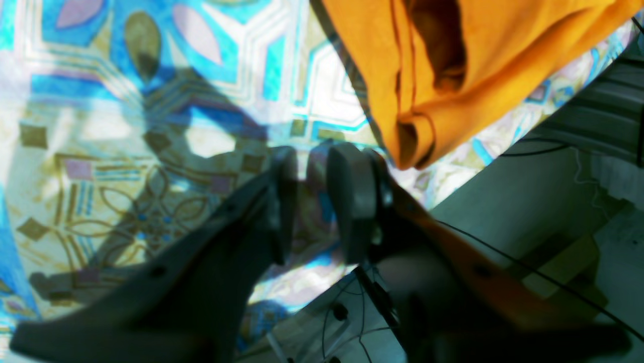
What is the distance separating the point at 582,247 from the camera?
1.59 meters
